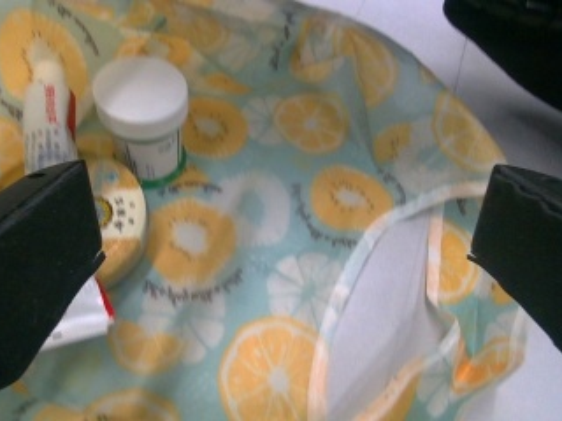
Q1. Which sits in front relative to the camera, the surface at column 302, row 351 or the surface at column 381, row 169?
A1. surface at column 302, row 351

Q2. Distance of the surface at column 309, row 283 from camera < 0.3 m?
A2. Yes.

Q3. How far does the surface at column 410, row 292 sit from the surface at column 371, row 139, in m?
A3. 0.091

